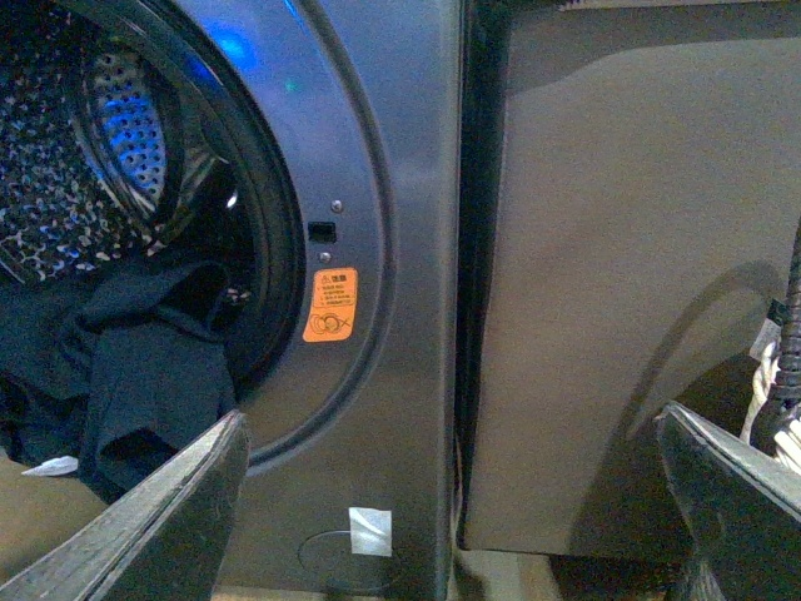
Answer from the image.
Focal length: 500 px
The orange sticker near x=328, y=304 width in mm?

33

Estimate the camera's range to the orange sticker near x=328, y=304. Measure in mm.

356

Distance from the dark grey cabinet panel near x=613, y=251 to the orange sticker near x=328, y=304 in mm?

199

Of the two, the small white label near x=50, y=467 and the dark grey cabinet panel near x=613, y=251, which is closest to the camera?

dark grey cabinet panel

